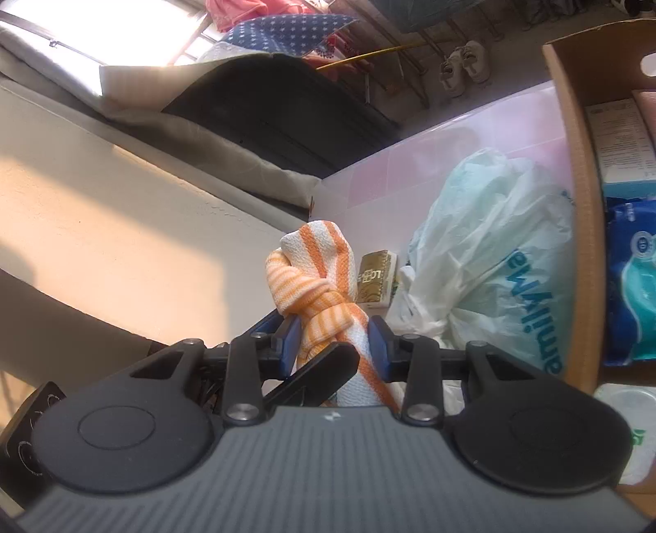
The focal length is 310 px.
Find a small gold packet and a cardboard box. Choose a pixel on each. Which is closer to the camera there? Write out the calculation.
Small gold packet: at (375, 279), depth ≈ 44.2 cm
Cardboard box: at (586, 212), depth ≈ 15.2 cm
Compare the depths: 15.2 < 44.2
Closer: cardboard box
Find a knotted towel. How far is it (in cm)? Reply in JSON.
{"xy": [315, 295], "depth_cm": 13.7}
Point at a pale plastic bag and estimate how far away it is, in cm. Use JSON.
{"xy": [492, 245], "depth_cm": 22.6}
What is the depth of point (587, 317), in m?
0.13
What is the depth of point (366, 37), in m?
1.26
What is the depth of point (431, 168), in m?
0.47
